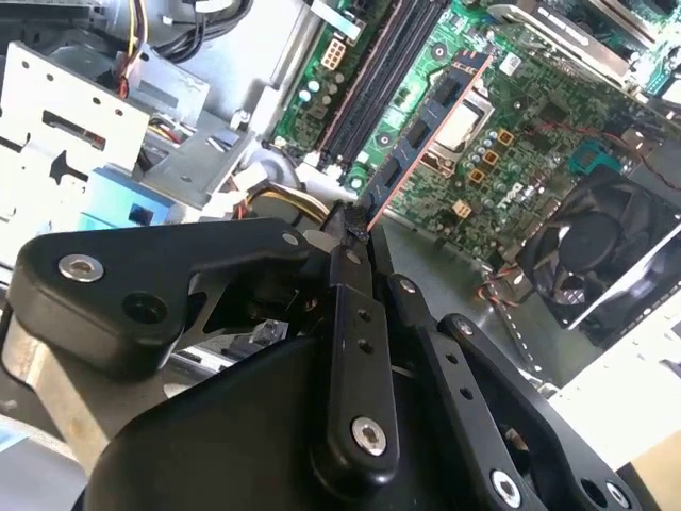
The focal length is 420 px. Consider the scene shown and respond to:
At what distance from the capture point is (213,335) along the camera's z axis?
0.10m

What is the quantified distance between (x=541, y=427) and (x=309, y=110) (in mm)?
292

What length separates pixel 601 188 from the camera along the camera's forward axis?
289mm

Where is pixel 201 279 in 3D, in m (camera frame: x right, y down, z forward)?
(-0.028, 0.005, 0.087)

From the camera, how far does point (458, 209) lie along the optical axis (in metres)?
0.37

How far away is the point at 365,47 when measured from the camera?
0.31 meters

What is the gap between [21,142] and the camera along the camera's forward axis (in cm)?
19.8

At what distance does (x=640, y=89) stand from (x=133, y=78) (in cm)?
32.5

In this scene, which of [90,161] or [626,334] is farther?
[626,334]

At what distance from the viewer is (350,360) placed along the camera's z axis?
0.08 m

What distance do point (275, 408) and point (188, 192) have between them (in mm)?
181

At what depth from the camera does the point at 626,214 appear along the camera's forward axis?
0.26 m

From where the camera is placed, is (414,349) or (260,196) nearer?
(414,349)

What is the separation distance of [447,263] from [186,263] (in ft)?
1.02

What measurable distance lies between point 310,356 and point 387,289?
1.71 inches

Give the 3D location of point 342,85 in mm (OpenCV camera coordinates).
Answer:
(2, -128, 318)

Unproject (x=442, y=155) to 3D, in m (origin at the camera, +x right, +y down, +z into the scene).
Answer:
(0.084, -0.081, 0.344)

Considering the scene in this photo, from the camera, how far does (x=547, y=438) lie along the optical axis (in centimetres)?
8.6

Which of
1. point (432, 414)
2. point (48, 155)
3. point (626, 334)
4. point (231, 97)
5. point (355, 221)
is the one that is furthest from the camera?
point (231, 97)

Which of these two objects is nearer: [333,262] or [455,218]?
[333,262]

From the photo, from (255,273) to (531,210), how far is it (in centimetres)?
33.5

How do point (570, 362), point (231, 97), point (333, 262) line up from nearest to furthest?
point (333, 262), point (570, 362), point (231, 97)

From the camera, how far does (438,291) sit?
1.026ft
